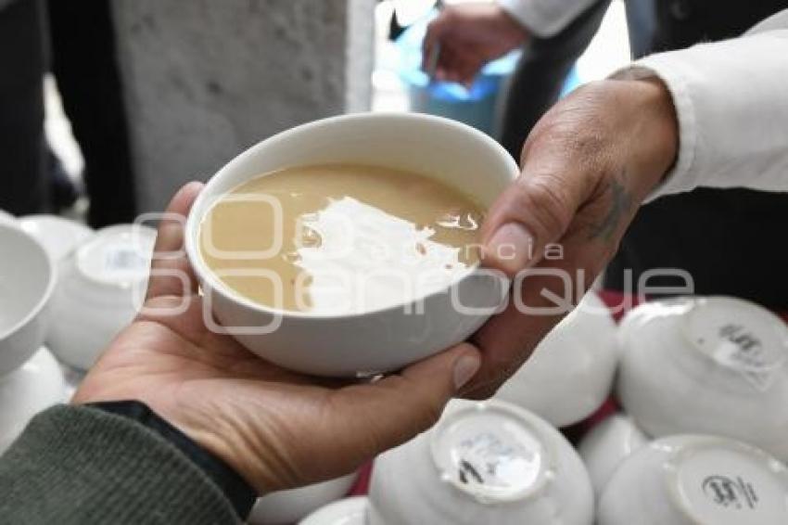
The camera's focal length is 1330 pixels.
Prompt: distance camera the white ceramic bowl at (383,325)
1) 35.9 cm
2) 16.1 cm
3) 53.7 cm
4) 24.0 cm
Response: 3

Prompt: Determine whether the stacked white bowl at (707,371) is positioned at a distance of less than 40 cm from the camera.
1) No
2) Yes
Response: 1

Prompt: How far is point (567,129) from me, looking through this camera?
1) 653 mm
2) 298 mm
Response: 1

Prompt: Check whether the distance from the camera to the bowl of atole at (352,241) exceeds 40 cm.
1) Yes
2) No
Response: 1

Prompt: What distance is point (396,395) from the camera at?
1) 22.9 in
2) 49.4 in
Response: 1

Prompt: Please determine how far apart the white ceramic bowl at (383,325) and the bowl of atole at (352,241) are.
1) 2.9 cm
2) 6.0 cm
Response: 2

